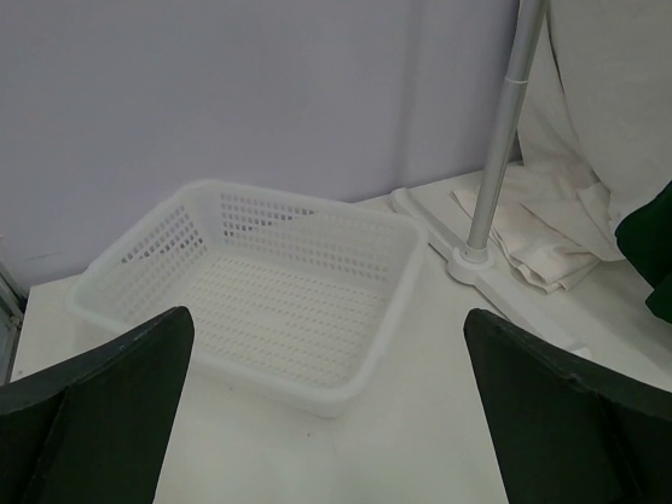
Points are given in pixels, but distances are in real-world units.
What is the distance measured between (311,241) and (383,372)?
0.20 m

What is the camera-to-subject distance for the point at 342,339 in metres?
0.55

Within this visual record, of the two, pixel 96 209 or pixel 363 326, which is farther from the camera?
pixel 96 209

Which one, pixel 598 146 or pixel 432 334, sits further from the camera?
pixel 598 146

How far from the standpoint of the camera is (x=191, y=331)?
151 millimetres

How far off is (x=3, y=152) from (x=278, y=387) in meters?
0.44

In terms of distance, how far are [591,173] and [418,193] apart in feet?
0.92

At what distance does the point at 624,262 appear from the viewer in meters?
0.62

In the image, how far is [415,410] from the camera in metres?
0.48

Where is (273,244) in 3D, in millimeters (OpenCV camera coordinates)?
(-86, -10, 652)

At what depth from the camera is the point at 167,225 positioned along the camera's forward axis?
0.62 meters

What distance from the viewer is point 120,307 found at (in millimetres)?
554

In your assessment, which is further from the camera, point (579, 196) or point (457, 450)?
point (579, 196)

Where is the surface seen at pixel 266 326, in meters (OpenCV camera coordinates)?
(-0.085, 0.092, 0.574)

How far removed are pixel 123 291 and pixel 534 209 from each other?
1.897 ft

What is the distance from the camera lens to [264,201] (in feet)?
2.05

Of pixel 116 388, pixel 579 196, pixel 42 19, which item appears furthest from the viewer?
pixel 579 196

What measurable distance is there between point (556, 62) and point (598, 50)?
3.52 inches

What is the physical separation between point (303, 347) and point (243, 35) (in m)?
0.38

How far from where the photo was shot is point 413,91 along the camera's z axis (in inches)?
27.02

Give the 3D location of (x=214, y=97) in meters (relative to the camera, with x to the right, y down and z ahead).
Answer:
(-0.153, -0.195, 0.596)

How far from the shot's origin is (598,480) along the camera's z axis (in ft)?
0.25

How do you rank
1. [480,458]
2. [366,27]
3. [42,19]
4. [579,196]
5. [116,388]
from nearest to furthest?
[116,388] < [480,458] < [42,19] < [366,27] < [579,196]
